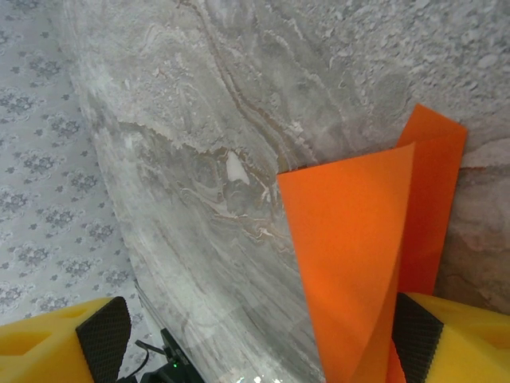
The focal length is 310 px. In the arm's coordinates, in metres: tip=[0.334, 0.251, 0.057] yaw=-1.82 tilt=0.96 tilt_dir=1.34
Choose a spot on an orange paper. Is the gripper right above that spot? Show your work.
Orange paper: pixel (367, 215)
Going straight down, the gripper lands at: (336, 266)
Offset right in the image ~ 0.009 m
Offset up in the image ~ 0.025 m
Image right, in the arm's axes = (cos(yaw), sin(yaw)) = (cos(-1.82), sin(-1.82)) = (-0.247, -0.969)
Image up, in the arm's axes = (-sin(yaw), cos(yaw)) = (0.969, -0.247)
Move = offset right * image right + offset up * image up = 0.009 * (-0.247, -0.969) + 0.025 * (0.969, -0.247) = (0.022, -0.015) m
New position = tip + move = (0.334, 0.251) + (0.022, -0.015) = (0.356, 0.236) m
Length of the move = sqrt(0.022**2 + (-0.015)**2) = 0.027 m
Lined up (within 0.02 m)? 0.027 >= 0.02, so no
